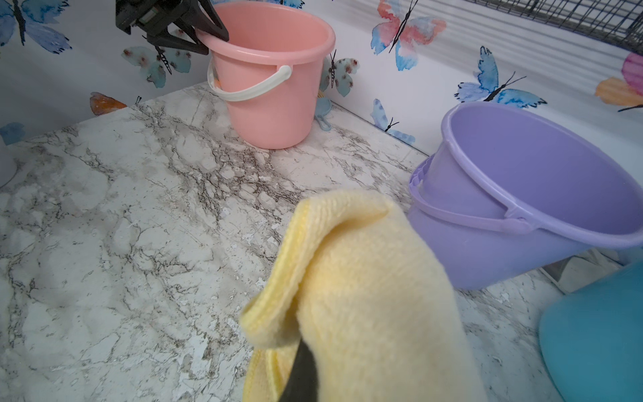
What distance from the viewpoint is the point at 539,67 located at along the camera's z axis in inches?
14.50

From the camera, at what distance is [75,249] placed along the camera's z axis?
0.961ft

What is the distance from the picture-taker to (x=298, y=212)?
0.077 metres

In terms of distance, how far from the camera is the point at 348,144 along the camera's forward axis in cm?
50.6

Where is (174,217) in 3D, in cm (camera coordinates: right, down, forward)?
(-22.3, 2.5, 33.8)

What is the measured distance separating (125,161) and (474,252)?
1.792 feet

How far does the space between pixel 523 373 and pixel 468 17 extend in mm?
507

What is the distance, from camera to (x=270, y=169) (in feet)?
1.399

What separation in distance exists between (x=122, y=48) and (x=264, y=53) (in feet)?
1.338

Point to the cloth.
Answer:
[365,296]

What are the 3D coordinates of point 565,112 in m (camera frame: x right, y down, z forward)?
(0.406, -0.136, 0.375)

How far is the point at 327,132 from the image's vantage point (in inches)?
20.64

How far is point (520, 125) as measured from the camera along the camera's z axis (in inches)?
12.11

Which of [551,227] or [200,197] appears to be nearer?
[551,227]

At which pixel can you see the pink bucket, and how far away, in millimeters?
(275,111), 373 millimeters

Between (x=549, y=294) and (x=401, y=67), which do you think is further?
(x=401, y=67)

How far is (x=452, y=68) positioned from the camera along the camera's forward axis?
1.439ft

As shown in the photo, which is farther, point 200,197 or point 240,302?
point 200,197

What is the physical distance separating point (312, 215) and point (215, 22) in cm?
33.4
